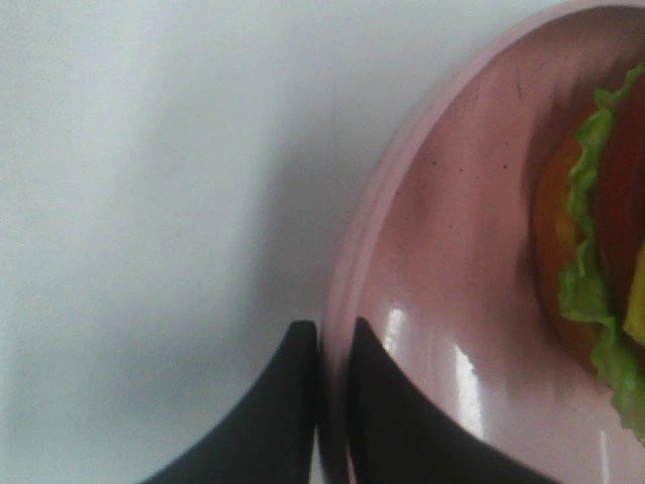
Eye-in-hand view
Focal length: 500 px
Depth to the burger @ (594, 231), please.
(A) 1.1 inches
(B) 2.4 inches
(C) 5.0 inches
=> (C)
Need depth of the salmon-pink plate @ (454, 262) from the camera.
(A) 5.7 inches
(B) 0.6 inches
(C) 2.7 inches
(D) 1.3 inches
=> (A)
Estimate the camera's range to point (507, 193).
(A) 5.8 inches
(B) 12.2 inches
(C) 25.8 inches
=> (A)
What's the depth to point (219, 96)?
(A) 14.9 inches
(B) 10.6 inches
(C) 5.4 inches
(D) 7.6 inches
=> (C)
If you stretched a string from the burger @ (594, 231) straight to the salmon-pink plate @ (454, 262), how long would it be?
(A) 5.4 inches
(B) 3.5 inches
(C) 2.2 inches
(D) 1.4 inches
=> (D)
